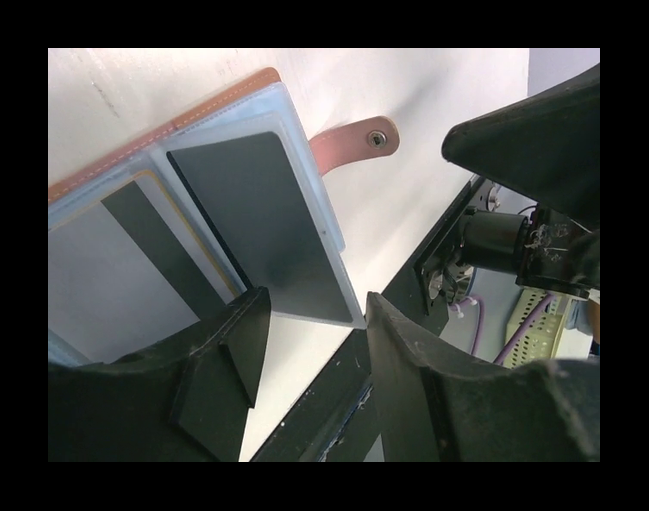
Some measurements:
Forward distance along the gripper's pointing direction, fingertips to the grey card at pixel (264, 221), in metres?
0.006 m.
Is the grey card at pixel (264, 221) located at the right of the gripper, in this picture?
No.
